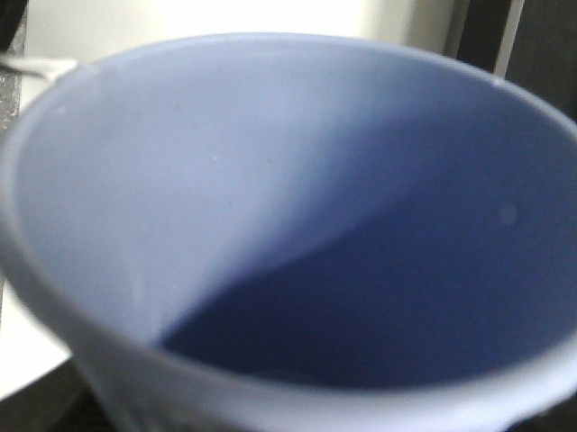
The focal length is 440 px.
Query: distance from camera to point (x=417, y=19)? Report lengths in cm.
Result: 30.0
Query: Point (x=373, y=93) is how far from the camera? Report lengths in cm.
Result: 9.9
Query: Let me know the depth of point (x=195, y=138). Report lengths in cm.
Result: 9.9
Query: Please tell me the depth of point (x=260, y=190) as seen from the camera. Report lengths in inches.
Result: 4.3
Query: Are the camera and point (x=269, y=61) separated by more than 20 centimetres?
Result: no
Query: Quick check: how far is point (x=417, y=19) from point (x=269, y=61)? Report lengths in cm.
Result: 24.3
